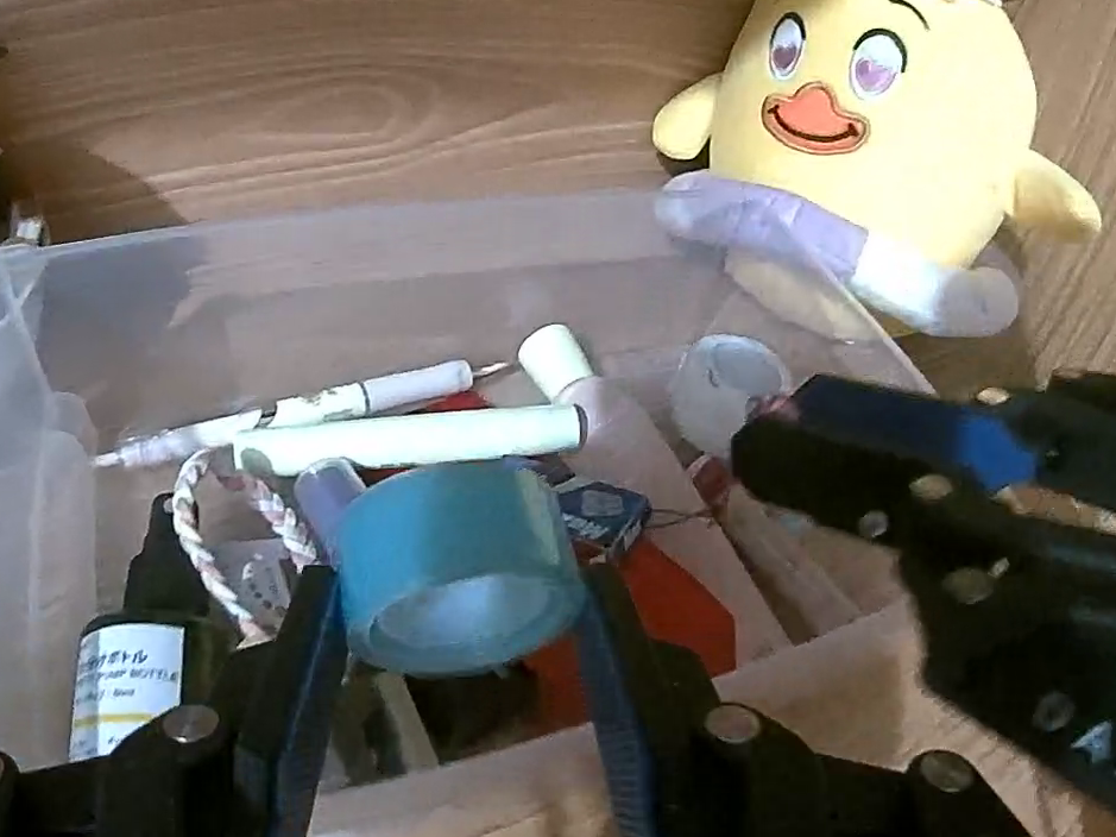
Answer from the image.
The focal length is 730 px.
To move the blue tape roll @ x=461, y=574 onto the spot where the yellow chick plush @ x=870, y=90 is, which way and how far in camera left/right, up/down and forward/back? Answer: 151 mm to the right / 140 mm up / 126 mm forward.
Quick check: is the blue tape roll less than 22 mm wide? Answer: Nope.
